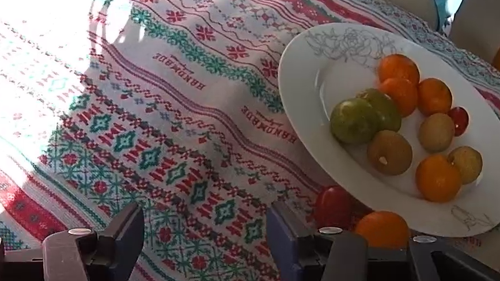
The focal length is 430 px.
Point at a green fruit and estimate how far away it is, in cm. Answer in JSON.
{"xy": [355, 120], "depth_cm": 24.5}
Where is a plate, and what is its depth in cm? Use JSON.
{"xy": [332, 61], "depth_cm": 31.8}
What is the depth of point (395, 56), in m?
0.30
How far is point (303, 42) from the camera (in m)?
0.32
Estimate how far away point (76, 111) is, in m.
0.24
